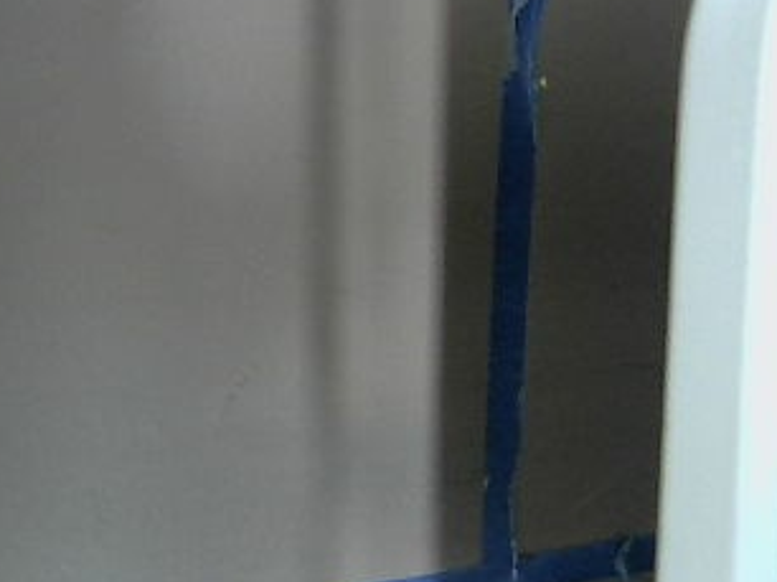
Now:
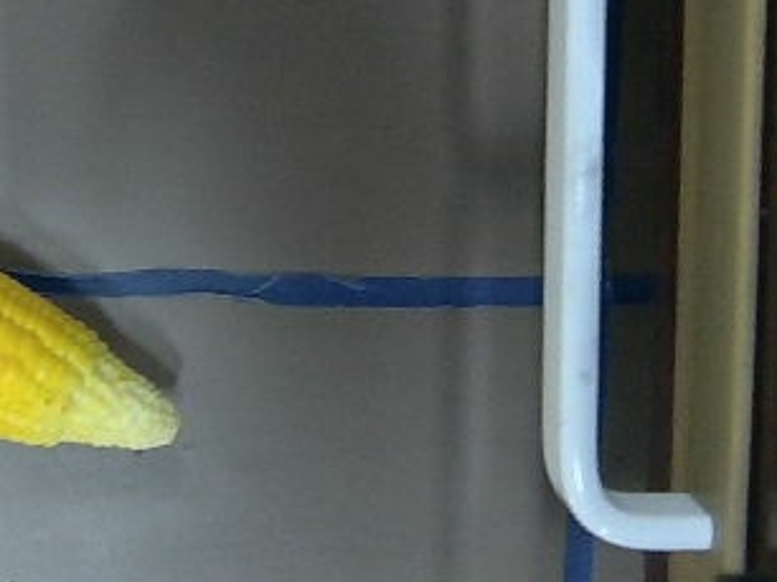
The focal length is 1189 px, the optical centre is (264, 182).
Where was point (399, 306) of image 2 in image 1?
out of view
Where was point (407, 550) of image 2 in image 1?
out of view
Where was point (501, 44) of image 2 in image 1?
[375, 273]
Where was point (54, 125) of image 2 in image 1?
out of view
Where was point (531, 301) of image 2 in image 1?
out of view
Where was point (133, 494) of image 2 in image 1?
out of view
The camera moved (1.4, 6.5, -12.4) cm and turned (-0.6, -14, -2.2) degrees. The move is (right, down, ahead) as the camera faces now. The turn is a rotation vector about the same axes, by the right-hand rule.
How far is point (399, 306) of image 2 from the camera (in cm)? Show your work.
In image 1: out of view, so can't triangulate
Estimated depth ≈ 39.3 cm
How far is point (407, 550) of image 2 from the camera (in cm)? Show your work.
In image 1: out of view, so can't triangulate
Estimated depth ≈ 41.0 cm
